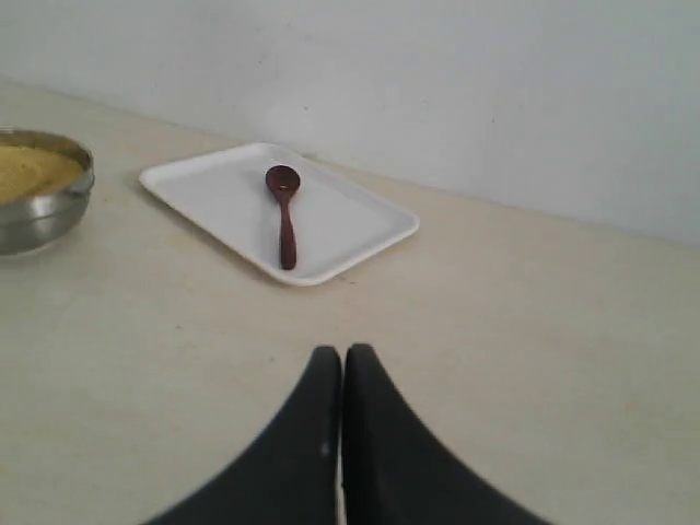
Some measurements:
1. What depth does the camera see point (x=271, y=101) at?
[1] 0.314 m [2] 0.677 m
[2] 0.677 m
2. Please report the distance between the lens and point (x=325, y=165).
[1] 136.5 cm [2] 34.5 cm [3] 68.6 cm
[3] 68.6 cm
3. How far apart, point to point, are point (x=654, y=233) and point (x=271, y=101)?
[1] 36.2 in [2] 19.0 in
[2] 19.0 in
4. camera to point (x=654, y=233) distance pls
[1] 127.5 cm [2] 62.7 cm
[2] 62.7 cm
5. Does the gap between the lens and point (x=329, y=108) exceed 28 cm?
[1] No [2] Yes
[2] Yes
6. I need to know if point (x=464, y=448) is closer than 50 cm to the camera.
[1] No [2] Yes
[2] Yes
